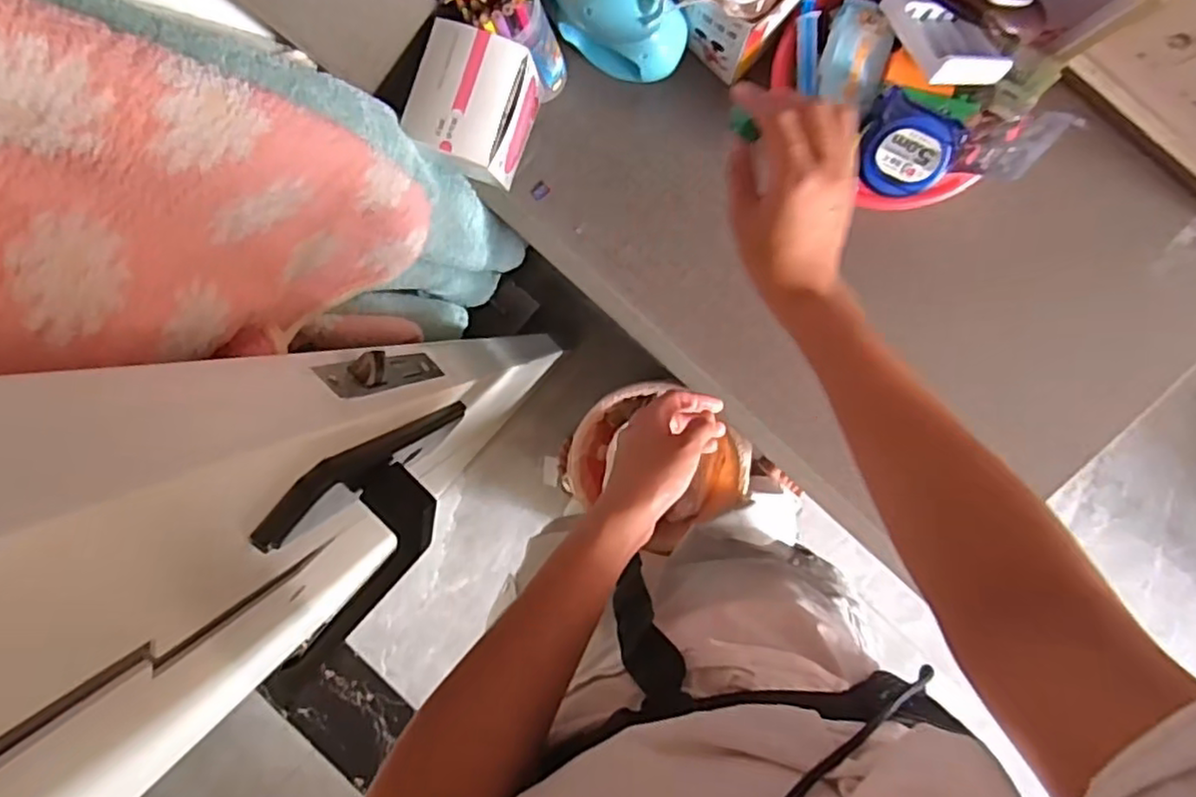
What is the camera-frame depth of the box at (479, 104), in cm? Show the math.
Edges: (515, 41), (468, 177)
Actual size parallel to the image plane ~ 9.9 cm
Size in the image = sqrt((515 - 468)**2 + (177 - 41)**2) = 144 px
Focal length ~ 680 px
Distance = focal length * actual size / size in the image = 680 * 9.9 / 144 = 46.8 cm
